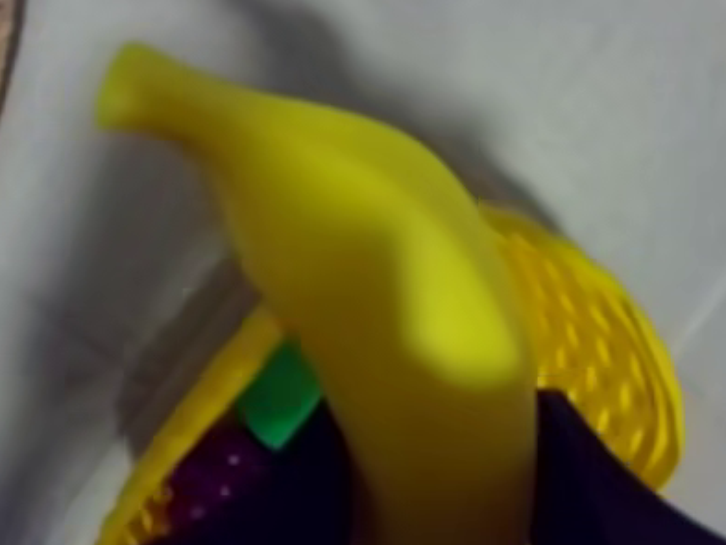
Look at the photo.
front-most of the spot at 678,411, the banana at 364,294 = the banana at 364,294
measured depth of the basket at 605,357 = 26.6 cm
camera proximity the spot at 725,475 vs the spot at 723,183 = the spot at 723,183
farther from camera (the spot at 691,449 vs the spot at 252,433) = the spot at 691,449
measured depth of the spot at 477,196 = 31.8 cm
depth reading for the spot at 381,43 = 29.1 cm
